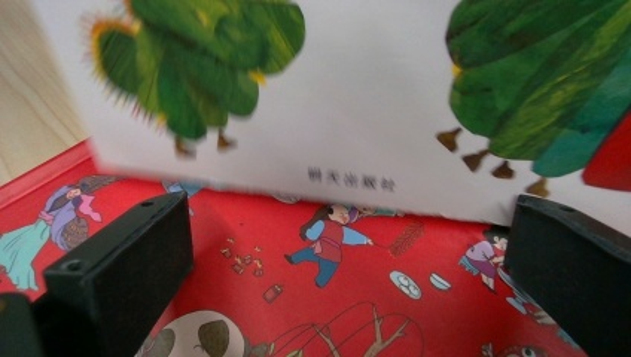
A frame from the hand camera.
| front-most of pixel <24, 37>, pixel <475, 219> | pixel <475, 219> |
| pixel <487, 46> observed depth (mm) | 74 |
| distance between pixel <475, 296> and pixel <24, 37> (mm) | 233 |
